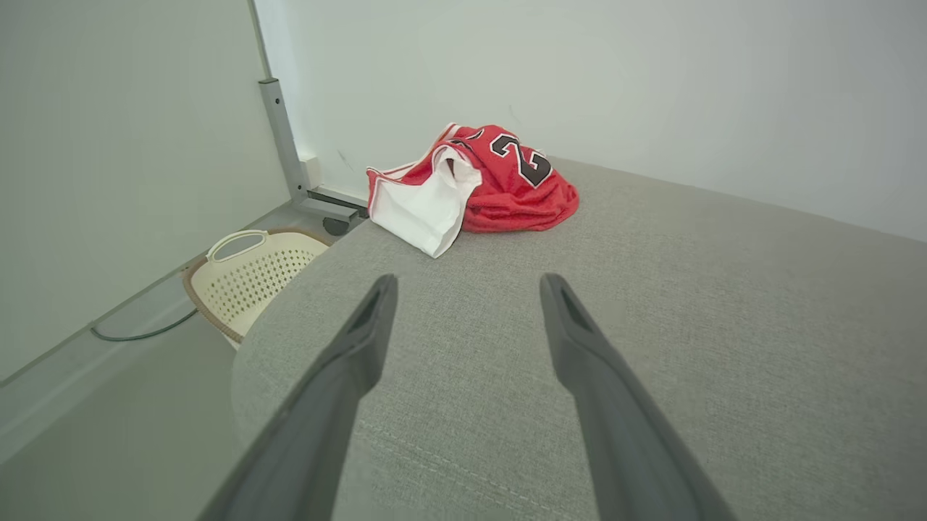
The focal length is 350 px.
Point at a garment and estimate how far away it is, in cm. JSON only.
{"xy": [484, 185], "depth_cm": 38.3}
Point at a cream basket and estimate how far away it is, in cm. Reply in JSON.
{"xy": [233, 284], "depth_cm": 70.3}
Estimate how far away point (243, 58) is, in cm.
75.8
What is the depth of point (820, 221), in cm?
40.6
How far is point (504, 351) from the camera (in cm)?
26.4
